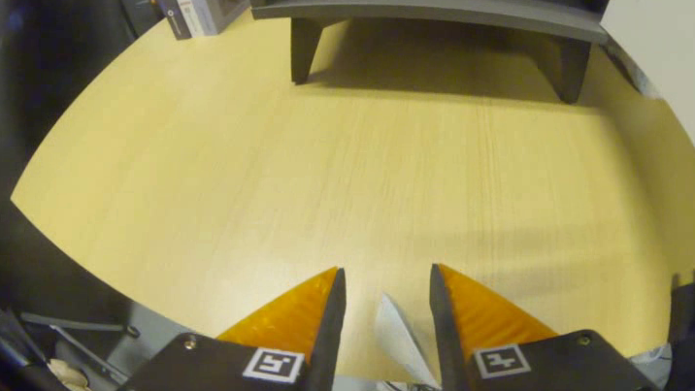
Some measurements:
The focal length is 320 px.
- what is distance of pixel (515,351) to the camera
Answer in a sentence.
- The estimated depth of pixel (515,351) from the camera is 7.1 centimetres.
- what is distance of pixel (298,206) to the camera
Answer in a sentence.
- The estimated depth of pixel (298,206) from the camera is 26.9 centimetres.
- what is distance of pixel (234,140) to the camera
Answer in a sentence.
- The estimated depth of pixel (234,140) from the camera is 31.4 centimetres.
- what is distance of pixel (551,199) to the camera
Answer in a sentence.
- The estimated depth of pixel (551,199) from the camera is 24.0 centimetres.
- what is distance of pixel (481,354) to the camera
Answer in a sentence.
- The estimated depth of pixel (481,354) from the camera is 7.4 centimetres.
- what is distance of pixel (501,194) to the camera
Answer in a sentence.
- The estimated depth of pixel (501,194) from the camera is 25.1 centimetres.
